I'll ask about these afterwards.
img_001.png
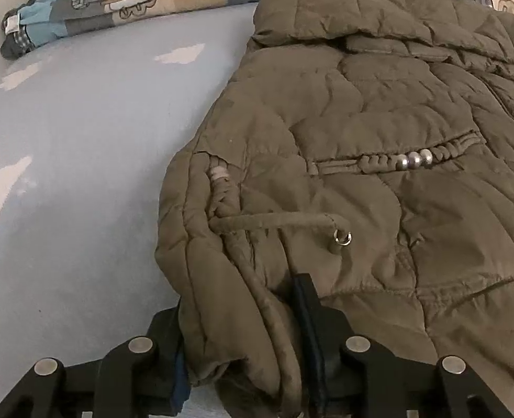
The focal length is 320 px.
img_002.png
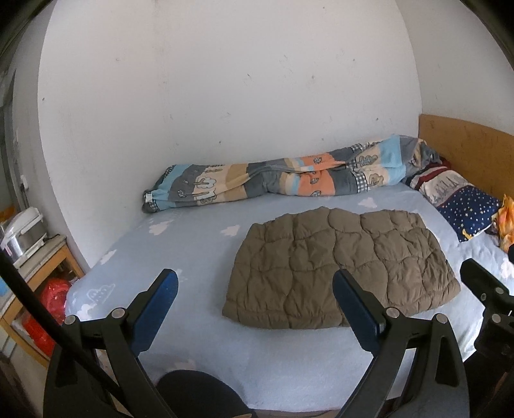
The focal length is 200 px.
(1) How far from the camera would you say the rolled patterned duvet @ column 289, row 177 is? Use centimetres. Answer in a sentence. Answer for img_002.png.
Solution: It's roughly 94.5 cm from the lens.
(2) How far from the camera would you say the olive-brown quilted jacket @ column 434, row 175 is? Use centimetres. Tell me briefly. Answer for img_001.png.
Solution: Maybe 16.3 cm.
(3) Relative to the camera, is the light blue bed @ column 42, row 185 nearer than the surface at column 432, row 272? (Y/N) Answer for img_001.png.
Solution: N
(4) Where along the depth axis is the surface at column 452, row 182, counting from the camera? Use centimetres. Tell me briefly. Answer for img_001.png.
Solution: Maybe 15.6 cm.
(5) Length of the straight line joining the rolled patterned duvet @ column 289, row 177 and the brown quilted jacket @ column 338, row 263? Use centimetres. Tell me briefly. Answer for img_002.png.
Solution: Roughly 64.6 cm in a straight line.
